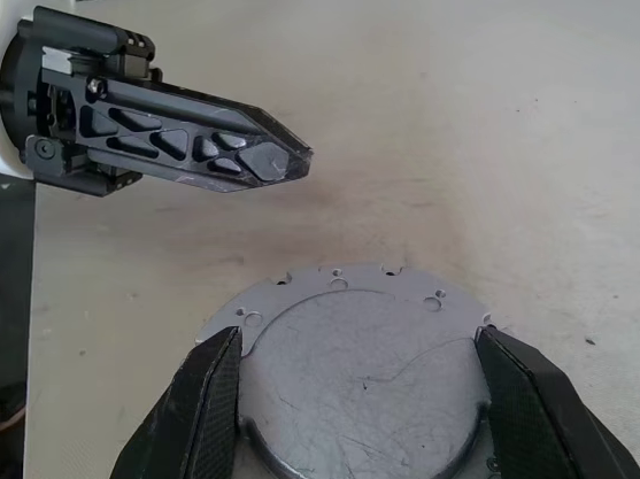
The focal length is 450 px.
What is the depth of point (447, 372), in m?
0.098
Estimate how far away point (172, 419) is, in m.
0.072
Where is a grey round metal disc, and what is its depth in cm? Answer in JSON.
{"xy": [364, 385], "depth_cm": 9.6}
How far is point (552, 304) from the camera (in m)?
0.149
